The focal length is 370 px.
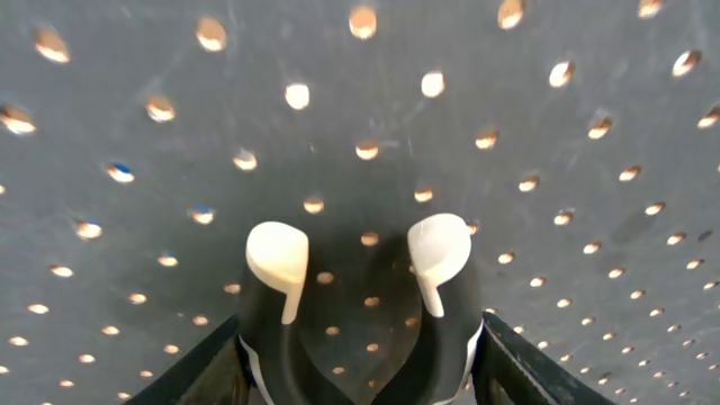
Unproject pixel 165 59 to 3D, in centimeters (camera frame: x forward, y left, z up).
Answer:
(6.4, 3.3, 2.6)

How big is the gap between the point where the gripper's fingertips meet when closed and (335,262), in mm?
20

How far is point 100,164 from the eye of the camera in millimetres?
75

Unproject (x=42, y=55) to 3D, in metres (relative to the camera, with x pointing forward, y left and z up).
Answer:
(0.063, 0.054, 0.026)

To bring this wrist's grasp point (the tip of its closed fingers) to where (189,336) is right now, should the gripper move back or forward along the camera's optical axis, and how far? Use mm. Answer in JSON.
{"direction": "forward", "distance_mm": 21}

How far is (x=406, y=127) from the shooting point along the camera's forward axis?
0.252 feet

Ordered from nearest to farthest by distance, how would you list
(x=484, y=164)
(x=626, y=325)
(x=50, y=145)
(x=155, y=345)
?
(x=50, y=145), (x=484, y=164), (x=155, y=345), (x=626, y=325)

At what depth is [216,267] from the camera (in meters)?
0.096

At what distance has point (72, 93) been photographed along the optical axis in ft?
0.218

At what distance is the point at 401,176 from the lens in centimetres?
8.4

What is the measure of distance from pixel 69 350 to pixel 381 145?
0.124m

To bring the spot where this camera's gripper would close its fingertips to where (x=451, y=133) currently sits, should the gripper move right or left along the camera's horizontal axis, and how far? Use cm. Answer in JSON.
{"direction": "right", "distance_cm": 2.2}

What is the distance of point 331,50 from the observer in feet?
0.217

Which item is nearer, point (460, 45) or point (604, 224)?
point (460, 45)

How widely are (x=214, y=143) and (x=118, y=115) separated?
1.8cm

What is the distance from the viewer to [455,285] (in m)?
0.083

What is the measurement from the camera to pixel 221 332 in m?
0.087

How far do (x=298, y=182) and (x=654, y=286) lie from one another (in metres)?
0.141

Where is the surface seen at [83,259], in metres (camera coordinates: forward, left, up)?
(0.091, 0.068, -0.014)

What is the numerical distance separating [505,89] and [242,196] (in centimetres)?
6.7

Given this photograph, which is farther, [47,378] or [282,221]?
[47,378]

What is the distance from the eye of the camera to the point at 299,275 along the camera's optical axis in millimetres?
83

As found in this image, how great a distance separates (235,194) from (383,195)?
0.034 metres

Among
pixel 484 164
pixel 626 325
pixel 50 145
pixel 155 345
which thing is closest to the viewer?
pixel 50 145

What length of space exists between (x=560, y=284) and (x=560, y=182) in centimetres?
4.4

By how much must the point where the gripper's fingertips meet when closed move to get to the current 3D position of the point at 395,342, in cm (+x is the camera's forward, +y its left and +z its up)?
(3.7, -1.6, -1.5)

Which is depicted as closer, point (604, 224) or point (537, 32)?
point (537, 32)
